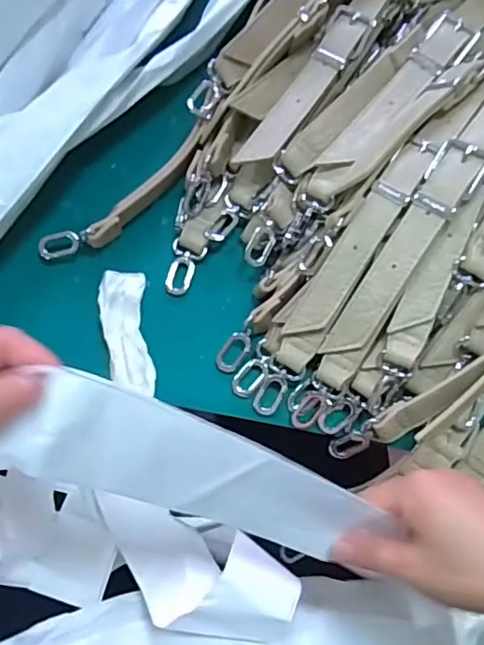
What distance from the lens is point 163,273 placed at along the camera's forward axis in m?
0.42

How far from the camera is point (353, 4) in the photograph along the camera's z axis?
0.46m

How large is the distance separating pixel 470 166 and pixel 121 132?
10.25 inches

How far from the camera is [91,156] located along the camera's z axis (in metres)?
0.45

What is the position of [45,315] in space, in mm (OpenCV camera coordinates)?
(-142, -5, 412)

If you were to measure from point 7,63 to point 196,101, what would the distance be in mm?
141

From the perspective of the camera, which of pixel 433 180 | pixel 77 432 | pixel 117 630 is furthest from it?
pixel 117 630

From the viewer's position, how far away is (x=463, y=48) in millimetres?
434

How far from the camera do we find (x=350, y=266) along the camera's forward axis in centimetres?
37.6

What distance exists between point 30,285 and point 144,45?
196 millimetres

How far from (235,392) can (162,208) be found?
15.4 cm

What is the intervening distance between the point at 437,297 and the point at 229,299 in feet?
0.47

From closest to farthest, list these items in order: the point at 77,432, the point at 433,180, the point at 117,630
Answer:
the point at 77,432 < the point at 433,180 < the point at 117,630

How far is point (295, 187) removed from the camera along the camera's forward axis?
413 millimetres

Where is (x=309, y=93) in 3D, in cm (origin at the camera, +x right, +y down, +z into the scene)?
(5.0, -17.1, 43.2)

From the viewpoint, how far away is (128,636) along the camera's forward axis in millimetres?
404

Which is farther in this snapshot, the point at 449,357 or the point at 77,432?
the point at 449,357

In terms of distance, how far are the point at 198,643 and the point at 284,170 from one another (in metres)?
0.34

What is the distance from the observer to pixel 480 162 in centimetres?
37.0

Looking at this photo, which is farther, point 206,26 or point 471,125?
point 206,26

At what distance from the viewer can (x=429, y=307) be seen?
1.218 feet

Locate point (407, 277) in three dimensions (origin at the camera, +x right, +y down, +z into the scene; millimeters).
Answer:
(106, -29, 368)
